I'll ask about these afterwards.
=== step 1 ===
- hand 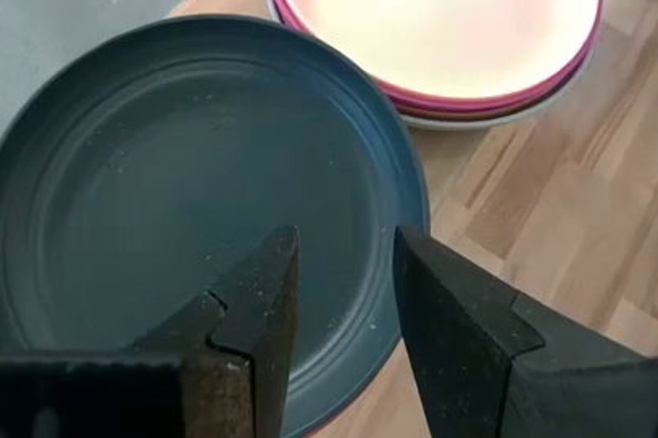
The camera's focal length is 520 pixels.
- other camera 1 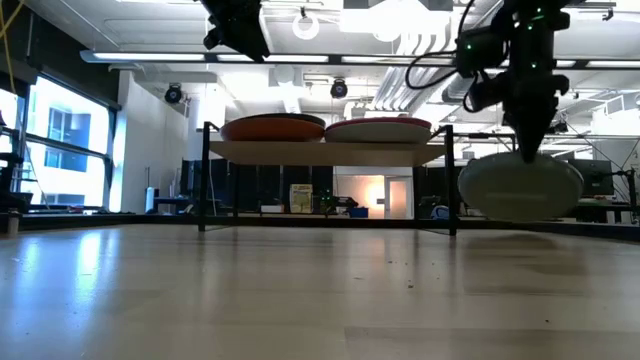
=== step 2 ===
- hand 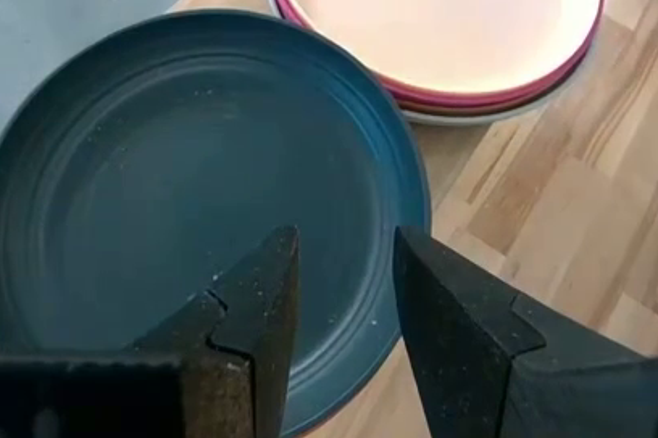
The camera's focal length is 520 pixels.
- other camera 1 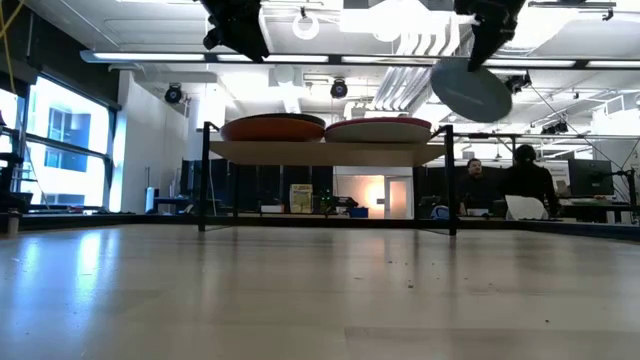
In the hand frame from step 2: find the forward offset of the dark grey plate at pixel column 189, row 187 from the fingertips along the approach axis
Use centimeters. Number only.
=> 13.1
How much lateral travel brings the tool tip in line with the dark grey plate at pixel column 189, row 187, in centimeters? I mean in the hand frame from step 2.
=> left 6.5
